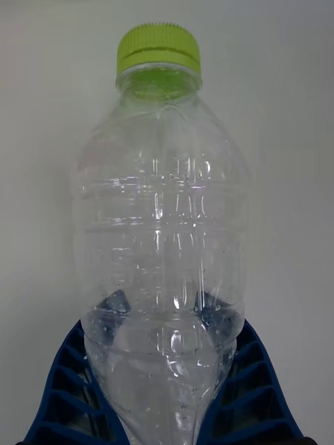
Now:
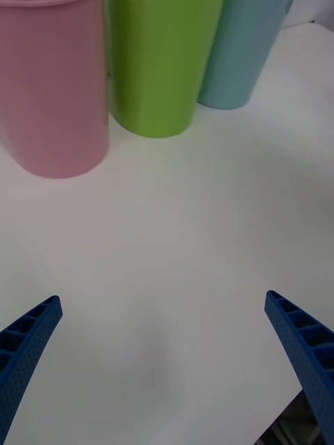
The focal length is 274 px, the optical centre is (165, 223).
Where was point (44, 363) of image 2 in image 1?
out of view
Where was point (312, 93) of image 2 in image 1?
out of view
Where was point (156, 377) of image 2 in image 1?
out of view
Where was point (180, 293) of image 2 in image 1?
out of view
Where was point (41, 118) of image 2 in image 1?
out of view
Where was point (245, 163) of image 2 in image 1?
[308, 66]
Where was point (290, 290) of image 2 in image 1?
out of view
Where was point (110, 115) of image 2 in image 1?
out of view
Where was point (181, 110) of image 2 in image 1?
out of view
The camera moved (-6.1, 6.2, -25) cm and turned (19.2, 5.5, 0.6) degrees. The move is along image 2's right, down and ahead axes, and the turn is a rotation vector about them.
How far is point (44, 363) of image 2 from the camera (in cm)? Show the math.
Match in image 1: out of view, so can't triangulate
Estimated depth ≈ 26.5 cm
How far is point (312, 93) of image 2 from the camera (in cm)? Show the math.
Match in image 1: out of view, so can't triangulate
Estimated depth ≈ 58.9 cm
